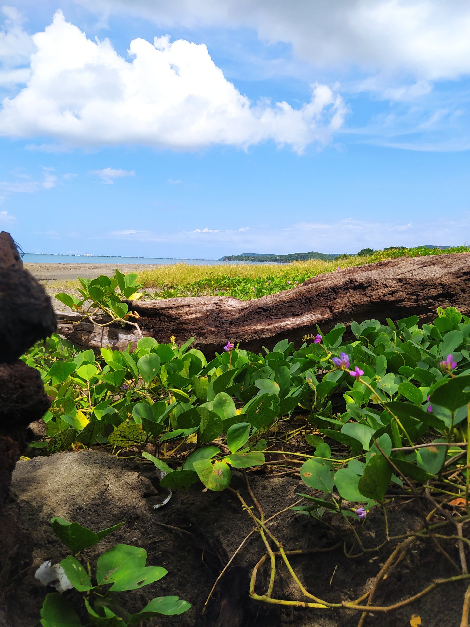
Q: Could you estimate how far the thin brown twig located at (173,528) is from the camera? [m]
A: 0.601 m.
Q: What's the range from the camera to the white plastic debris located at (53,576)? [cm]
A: 52.6 cm.
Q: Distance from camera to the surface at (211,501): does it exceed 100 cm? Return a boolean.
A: False
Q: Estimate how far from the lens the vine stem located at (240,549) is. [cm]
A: 56.3 cm.
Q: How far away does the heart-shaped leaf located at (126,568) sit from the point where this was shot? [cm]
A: 50.0 cm.
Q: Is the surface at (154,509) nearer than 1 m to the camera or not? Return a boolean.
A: True
